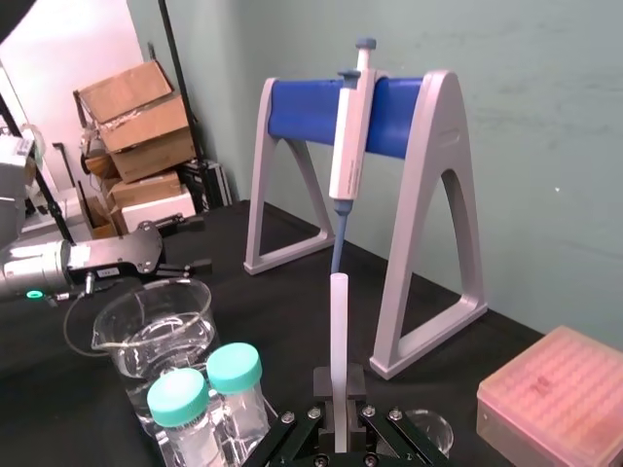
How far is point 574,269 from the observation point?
0.62 metres

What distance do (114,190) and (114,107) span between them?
0.34 meters

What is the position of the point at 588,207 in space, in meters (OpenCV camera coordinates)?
(0.413, -0.048, 0.574)

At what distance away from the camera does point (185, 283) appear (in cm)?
35.2

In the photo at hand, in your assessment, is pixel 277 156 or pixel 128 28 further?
pixel 128 28

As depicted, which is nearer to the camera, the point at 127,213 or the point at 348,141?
the point at 348,141

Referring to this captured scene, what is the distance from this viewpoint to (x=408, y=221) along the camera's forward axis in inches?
12.89

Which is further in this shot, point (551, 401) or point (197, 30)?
point (197, 30)

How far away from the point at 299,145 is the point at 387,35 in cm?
38.6

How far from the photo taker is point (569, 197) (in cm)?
59.0

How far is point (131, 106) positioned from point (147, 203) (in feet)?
1.36

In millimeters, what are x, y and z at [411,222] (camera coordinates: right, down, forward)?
(81, -15, 325)

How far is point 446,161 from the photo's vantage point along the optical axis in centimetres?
32.4

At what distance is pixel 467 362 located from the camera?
1.243 ft

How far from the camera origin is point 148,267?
406 mm

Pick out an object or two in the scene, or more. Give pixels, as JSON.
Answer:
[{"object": "rod", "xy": [338, 326]}]

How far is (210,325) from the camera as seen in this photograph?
1.067 feet

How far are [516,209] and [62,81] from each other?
7.955 ft
